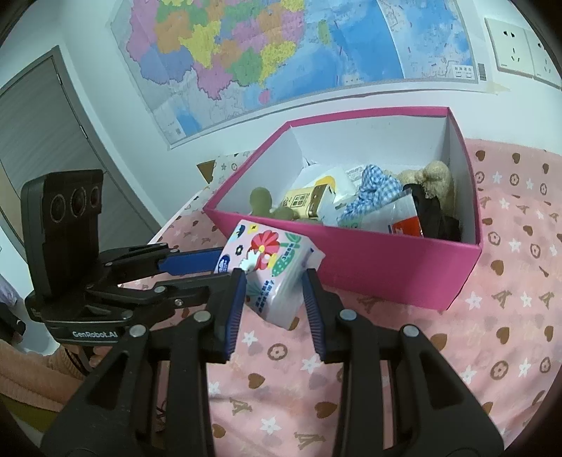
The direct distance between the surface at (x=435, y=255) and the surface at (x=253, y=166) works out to 27.9 cm.
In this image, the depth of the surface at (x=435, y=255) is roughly 11.0 cm.
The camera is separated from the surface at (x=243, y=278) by 11.0 cm.
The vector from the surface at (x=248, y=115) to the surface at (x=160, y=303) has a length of 45.1 cm.
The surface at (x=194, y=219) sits 49.1 cm from the camera.
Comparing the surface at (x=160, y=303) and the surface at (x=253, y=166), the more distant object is the surface at (x=253, y=166).
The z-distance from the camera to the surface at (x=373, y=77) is 26.1 cm.
